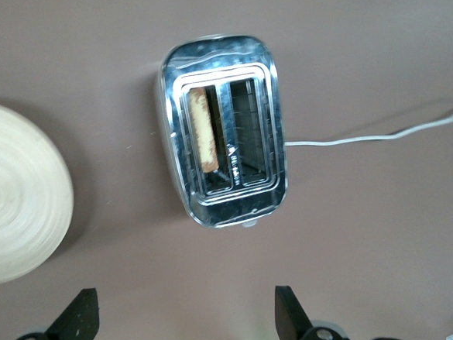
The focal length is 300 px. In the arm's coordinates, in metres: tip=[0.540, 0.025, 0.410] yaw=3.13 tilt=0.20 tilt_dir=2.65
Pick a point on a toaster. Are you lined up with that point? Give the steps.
Toaster: pixel (217, 93)
Going straight down, the gripper lands at: (159, 170)
Offset right in the image ~ 0.072 m
Offset up in the image ~ 0.124 m
Image right, in the arm's axes = (cos(yaw), sin(yaw)) = (cos(3.13), sin(3.13)) = (-1.000, 0.012)
Image up, in the arm's axes = (-sin(yaw), cos(yaw)) = (-0.012, -1.000)
Move = offset right * image right + offset up * image up = 0.072 * (-1.000, 0.012) + 0.124 * (-0.012, -1.000) = (-0.073, -0.123) m
Target = tip + move = (0.540, 0.025) + (-0.073, -0.123) = (0.467, -0.098) m
Length of the move = sqrt((-0.073)**2 + (-0.123)**2) = 0.143 m
Lined up (within 0.02 m)? 0.143 >= 0.02, so no
